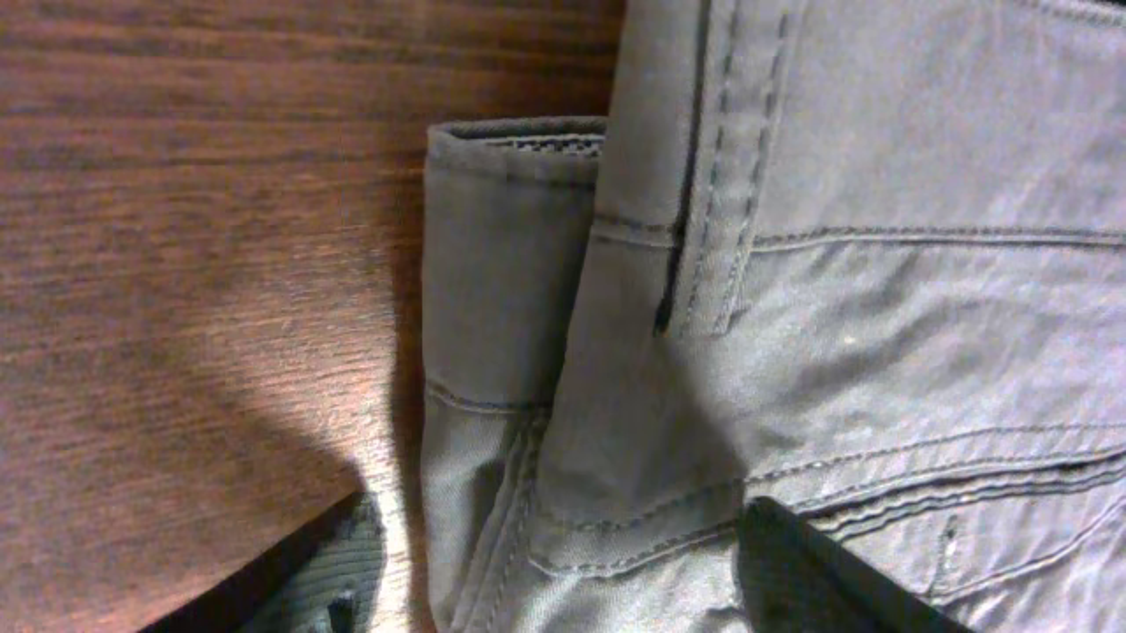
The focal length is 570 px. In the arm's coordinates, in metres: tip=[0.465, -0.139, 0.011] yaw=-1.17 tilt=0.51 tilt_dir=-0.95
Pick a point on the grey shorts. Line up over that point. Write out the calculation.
Grey shorts: pixel (776, 275)
Going straight down, the gripper lands at: (556, 523)
Gap right in the image ≈ 0.026 m
Gap up in the image ≈ 0.043 m
Image right, in the arm's axes = (cos(yaw), sin(yaw)) = (cos(-1.17), sin(-1.17)) = (0.390, -0.921)
Image up, in the arm's axes = (-sin(yaw), cos(yaw)) = (0.921, 0.390)
Move = gap right × image right + gap up × image up = 0.026 × (0.390, -0.921) + 0.043 × (0.921, 0.390) = (0.050, -0.007) m
Goal = tip + move = (0.465, -0.139) + (0.050, -0.007) = (0.515, -0.146) m
Distance to move = √(0.050² + (-0.007)²) = 0.050 m
Already lined up (within 0.02 m)? 0.050 ≥ 0.02, so no
